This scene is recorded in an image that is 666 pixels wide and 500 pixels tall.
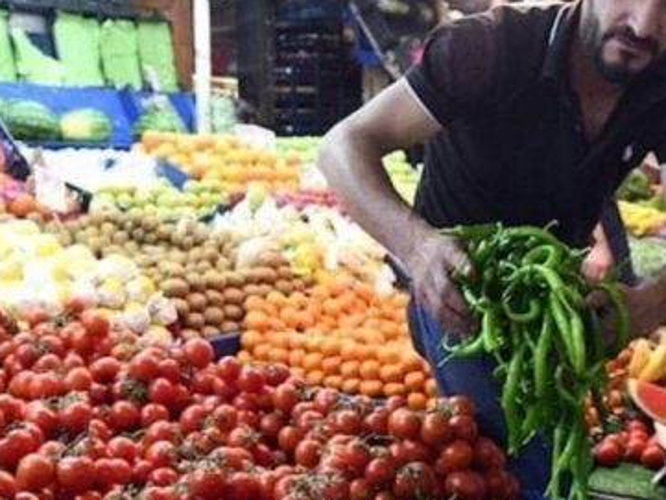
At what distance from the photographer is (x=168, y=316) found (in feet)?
15.2

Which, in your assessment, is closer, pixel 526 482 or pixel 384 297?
pixel 526 482

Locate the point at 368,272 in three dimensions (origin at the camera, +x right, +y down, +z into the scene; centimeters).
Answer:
(21, 13, 589)

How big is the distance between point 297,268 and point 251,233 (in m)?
0.51

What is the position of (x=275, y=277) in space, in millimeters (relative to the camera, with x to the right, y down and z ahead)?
(-305, 149, 5409)

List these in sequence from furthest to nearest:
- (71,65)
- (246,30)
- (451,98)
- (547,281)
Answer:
1. (246,30)
2. (71,65)
3. (451,98)
4. (547,281)

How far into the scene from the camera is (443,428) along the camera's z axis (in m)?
2.16

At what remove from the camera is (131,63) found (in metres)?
9.79

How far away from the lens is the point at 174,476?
217 cm

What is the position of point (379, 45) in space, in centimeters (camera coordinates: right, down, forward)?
(52, -230, 1106)

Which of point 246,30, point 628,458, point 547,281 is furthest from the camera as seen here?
point 246,30

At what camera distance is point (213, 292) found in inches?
198

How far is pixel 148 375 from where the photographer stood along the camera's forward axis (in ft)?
9.20

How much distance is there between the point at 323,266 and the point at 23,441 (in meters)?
3.82

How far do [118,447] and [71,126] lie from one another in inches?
237

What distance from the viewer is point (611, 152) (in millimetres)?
2492

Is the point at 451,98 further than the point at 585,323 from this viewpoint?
Yes

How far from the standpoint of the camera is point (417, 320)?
278 centimetres

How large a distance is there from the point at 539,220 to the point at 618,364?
2210 millimetres

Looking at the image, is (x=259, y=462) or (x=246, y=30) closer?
(x=259, y=462)

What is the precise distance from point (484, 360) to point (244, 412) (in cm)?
64

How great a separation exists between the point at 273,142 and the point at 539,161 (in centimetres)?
650

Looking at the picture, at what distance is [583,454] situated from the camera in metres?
1.86
